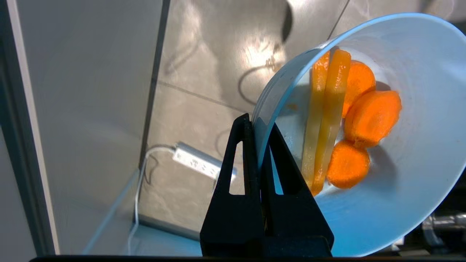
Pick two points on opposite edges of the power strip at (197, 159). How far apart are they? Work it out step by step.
Actual span ≈ 6.3 cm
Edges: (193, 169), (201, 151)
Span in the image = √((201 - 193)² + (169 - 151)²) = 20 px
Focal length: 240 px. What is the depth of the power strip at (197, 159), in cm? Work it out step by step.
Distance from the camera = focal length · actual span / span in the image = 240 · 6.3 / 20 = 75.6 cm
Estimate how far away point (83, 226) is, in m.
0.44
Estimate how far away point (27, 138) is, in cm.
23.2
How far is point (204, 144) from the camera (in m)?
0.75
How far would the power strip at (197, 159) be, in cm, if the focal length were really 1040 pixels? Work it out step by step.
Distance from the camera = focal length · actual span / span in the image = 1040 · 6.3 / 20 = 327.6 cm
